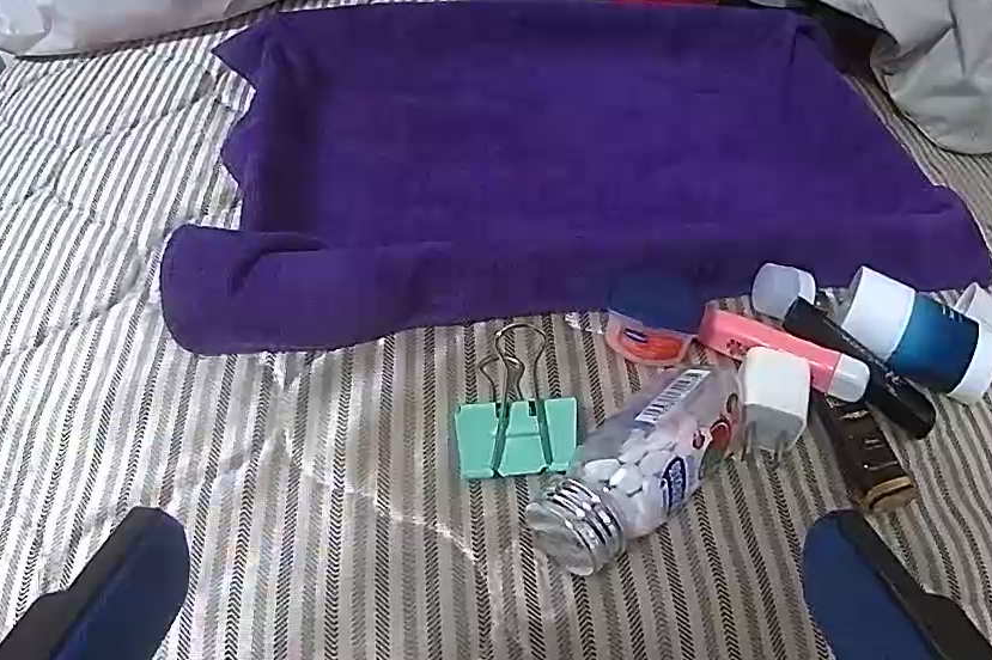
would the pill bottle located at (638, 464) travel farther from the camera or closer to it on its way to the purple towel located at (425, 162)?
farther
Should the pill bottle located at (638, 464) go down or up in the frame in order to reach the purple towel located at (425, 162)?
up
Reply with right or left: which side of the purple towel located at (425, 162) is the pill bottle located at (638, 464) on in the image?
right
